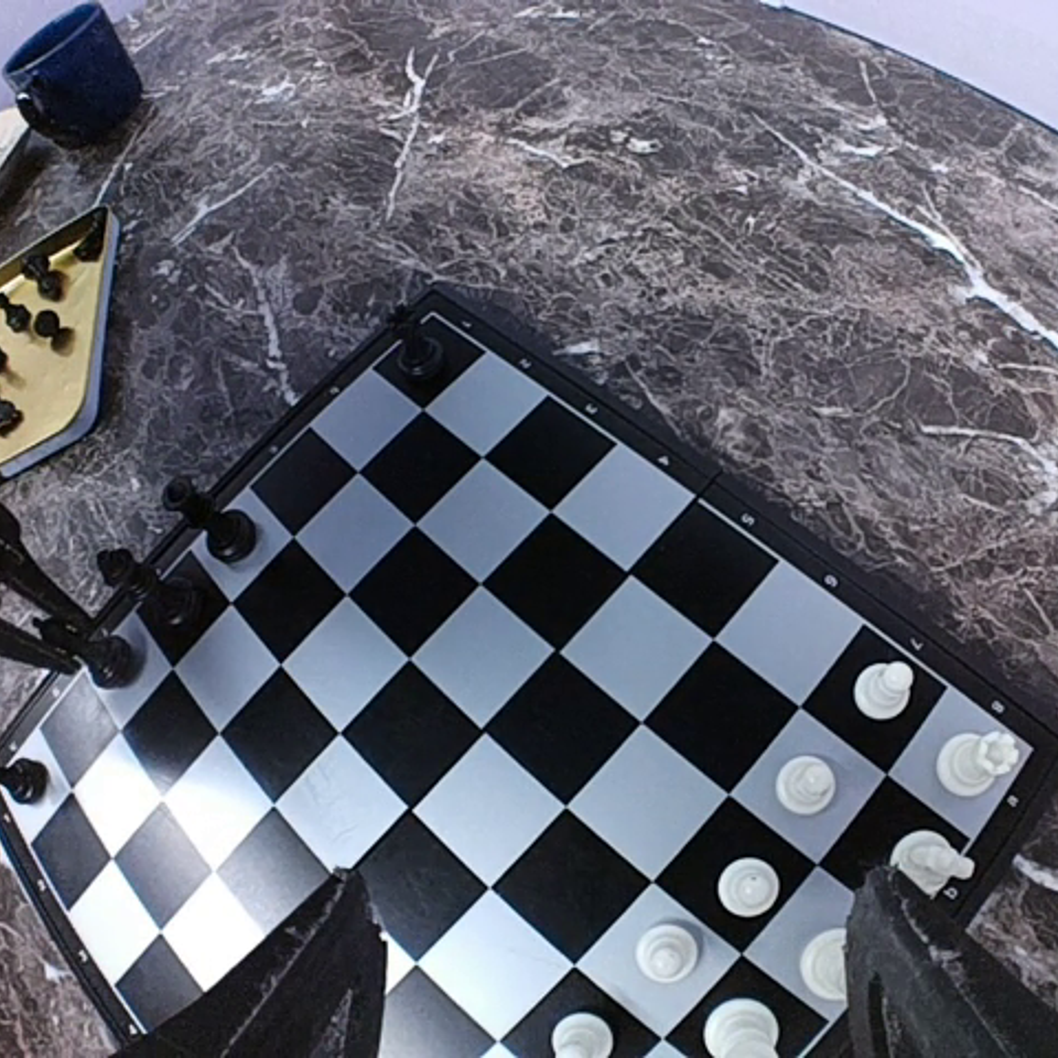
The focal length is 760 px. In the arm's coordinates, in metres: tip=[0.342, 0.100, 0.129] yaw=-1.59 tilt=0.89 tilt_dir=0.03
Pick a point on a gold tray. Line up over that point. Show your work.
Gold tray: at (51, 384)
Going straight down, the gripper lands at: (646, 890)
Gap right in the image ≈ -0.302 m
Gap up in the image ≈ 0.211 m
Image right, in the arm's axes = (cos(yaw), sin(yaw)) = (cos(-1.59), sin(-1.59)) = (-0.019, -1.000)
Image up, in the arm's axes = (-sin(yaw), cos(yaw)) = (1.000, -0.019)
Move = gap right * image right + gap up * image up = -0.302 * (-0.019, -1.000) + 0.211 * (1.000, -0.019) = (0.217, 0.298) m
Target = tip + move = (0.342, 0.100) + (0.217, 0.298) = (0.559, 0.398) m
Length of the move = sqrt(0.217^2 + 0.298^2) = 0.369 m
Lined up to begin with (within 0.02 m)? 0.369 >= 0.02, so no
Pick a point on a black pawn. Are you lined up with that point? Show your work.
Black pawn: at (228, 530)
Going straight down, the gripper lands at: (646, 890)
Gap right in the image ≈ -0.140 m
Gap up in the image ≈ 0.108 m
Image right, in the arm's axes = (cos(yaw), sin(yaw)) = (cos(-1.59), sin(-1.59)) = (-0.019, -1.000)
Image up, in the arm's axes = (-sin(yaw), cos(yaw)) = (1.000, -0.019)
Move = gap right * image right + gap up * image up = -0.140 * (-0.019, -1.000) + 0.108 * (1.000, -0.019) = (0.111, 0.138) m
Target = tip + move = (0.342, 0.100) + (0.111, 0.138) = (0.453, 0.238) m
Length of the move = sqrt(0.111^2 + 0.138^2) = 0.177 m
Lined up (within 0.02 m)? 0.177 >= 0.02, so no
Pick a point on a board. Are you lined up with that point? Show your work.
Board: at (516, 660)
Going straight down, the gripper lands at: (646, 890)
Gap right in the image ≈ -0.037 m
Gap up in the image ≈ 0.065 m
Image right, in the arm's axes = (cos(yaw), sin(yaw)) = (cos(-1.59), sin(-1.59)) = (-0.019, -1.000)
Image up, in the arm's axes = (-sin(yaw), cos(yaw)) = (1.000, -0.019)
Move = gap right * image right + gap up * image up = -0.037 * (-0.019, -1.000) + 0.065 * (1.000, -0.019) = (0.066, 0.036) m
Target = tip + move = (0.342, 0.100) + (0.066, 0.036) = (0.408, 0.136) m
Length of the move = sqrt(0.066^2 + 0.036^2) = 0.075 m
Lined up (within 0.02 m)? 0.075 >= 0.02, so no
